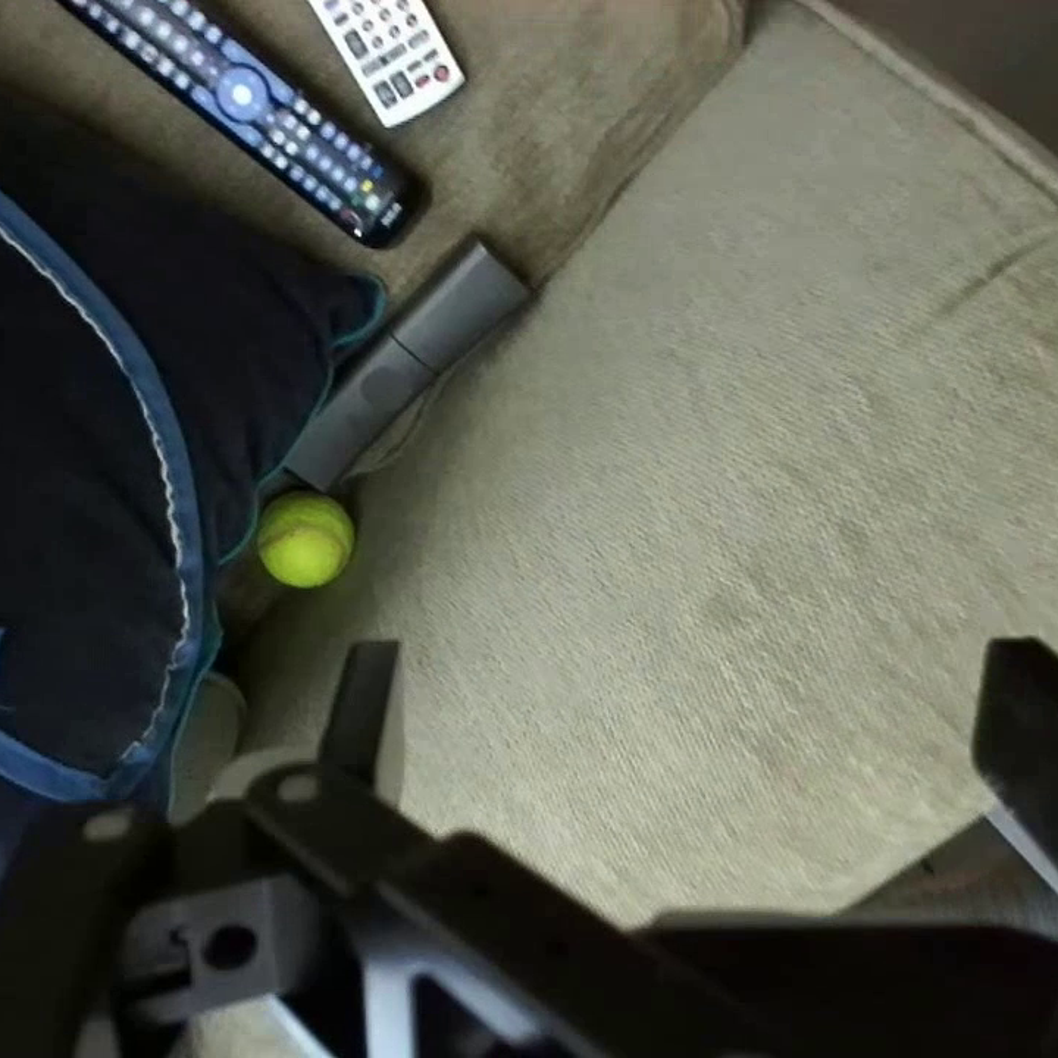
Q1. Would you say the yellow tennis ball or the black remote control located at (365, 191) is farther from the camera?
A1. The yellow tennis ball

